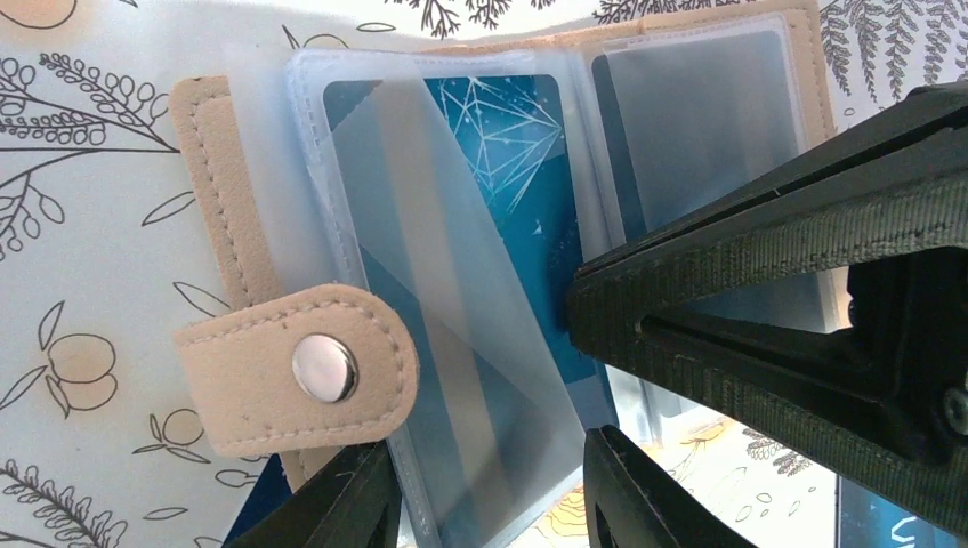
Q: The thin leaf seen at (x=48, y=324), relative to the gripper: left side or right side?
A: I'm going with left.
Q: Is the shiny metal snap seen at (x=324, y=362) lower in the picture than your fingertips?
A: No.
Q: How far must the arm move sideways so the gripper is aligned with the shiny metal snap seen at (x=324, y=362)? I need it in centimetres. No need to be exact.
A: 2 centimetres left or so.
